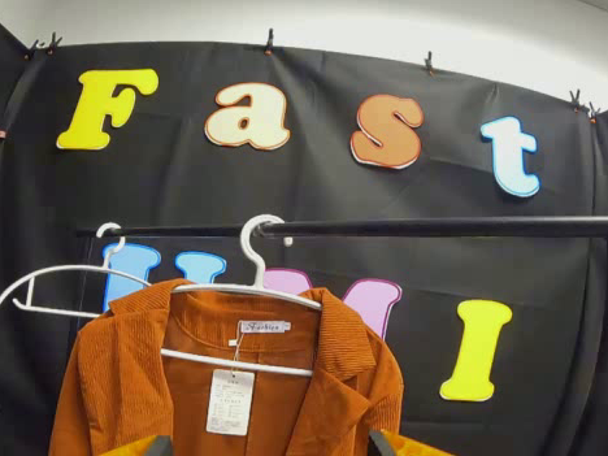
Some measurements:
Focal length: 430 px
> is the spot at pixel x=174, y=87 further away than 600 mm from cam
Yes
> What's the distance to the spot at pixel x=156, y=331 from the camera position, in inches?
16.0 in
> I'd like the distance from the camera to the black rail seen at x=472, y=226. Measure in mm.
344 mm
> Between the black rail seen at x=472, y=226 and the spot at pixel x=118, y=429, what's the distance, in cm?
41.8 cm
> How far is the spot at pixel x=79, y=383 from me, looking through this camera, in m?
0.371 m
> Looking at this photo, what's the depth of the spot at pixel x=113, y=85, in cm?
109.0 cm
